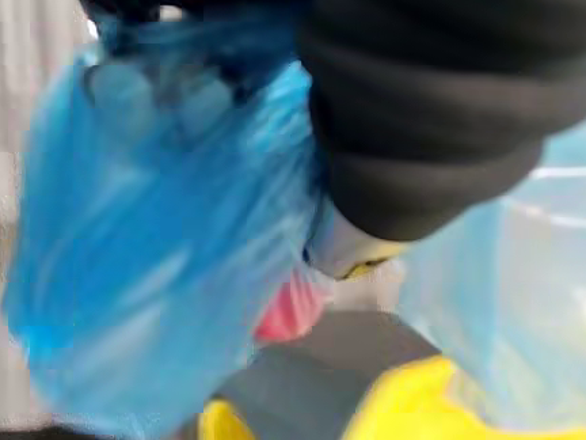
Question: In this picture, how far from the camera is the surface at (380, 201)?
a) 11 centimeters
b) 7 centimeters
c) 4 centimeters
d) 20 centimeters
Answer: b) 7 centimeters

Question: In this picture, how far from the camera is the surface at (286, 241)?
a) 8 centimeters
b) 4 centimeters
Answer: a) 8 centimeters

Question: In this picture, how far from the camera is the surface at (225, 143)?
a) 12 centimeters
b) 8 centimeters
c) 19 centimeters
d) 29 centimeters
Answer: b) 8 centimeters

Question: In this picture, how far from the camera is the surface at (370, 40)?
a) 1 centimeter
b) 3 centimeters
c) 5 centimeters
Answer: c) 5 centimeters

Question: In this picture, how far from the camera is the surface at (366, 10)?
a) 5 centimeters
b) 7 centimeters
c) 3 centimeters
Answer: a) 5 centimeters

